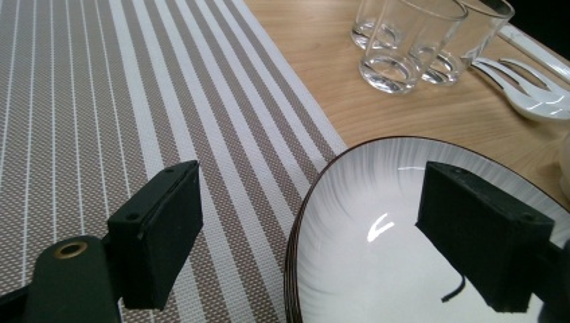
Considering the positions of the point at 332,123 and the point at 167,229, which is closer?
the point at 167,229

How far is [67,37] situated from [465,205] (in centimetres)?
32.3

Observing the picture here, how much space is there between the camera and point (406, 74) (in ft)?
0.93

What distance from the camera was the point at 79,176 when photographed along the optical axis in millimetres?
177

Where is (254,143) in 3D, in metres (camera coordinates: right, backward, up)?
(-0.023, -0.221, 0.014)

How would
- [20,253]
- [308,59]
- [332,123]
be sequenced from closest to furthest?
[20,253] → [332,123] → [308,59]

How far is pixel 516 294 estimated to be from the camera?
6.5cm

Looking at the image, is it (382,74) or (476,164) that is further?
(382,74)

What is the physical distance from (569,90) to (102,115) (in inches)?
21.72

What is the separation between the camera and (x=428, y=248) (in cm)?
18.1

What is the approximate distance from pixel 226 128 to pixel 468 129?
237 millimetres

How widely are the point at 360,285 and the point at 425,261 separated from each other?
49mm

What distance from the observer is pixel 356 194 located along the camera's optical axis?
0.18 meters

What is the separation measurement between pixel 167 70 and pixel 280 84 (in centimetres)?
10.0

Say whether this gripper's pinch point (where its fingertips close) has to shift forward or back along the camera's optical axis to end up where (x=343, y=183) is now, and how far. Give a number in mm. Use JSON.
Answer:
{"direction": "forward", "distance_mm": 57}

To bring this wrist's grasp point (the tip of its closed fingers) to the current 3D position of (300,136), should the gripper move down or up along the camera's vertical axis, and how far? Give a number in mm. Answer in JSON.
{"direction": "up", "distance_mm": 27}

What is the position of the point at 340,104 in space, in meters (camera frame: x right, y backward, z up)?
(0.052, -0.273, 0.053)

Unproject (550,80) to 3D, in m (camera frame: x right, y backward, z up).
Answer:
(0.342, -0.373, 0.104)

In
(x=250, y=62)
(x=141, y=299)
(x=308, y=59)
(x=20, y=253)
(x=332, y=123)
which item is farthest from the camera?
(x=308, y=59)

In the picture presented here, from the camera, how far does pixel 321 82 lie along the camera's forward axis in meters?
0.29

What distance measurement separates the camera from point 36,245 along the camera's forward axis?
0.487ft

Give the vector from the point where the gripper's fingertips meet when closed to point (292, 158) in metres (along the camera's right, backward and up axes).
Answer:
(-0.004, -0.107, 0.010)

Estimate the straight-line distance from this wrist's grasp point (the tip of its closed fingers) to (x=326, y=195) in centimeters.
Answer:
4.7

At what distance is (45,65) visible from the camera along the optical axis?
0.23 meters

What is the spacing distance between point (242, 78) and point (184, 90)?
54 mm

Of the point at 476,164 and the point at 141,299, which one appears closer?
the point at 141,299

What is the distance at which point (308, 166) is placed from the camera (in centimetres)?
21.8
